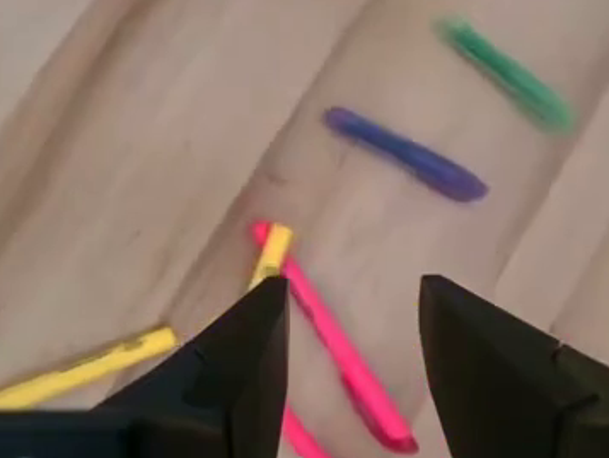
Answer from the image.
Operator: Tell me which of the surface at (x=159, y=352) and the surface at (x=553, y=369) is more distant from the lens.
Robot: Measured from the camera, the farther of the surface at (x=159, y=352) and the surface at (x=553, y=369) is the surface at (x=159, y=352).
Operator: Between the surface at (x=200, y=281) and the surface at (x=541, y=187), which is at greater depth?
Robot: Of the surface at (x=200, y=281) and the surface at (x=541, y=187), the more remote from the camera is the surface at (x=541, y=187).
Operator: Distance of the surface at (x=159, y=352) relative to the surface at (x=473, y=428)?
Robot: The vector from the surface at (x=473, y=428) to the surface at (x=159, y=352) has a length of 17.8 cm.
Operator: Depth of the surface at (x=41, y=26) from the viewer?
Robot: The z-distance from the camera to the surface at (x=41, y=26) is 21.2 cm.
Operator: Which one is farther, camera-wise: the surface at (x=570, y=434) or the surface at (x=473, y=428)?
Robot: Of the pair the surface at (x=570, y=434) and the surface at (x=473, y=428), the one farther out is the surface at (x=473, y=428).
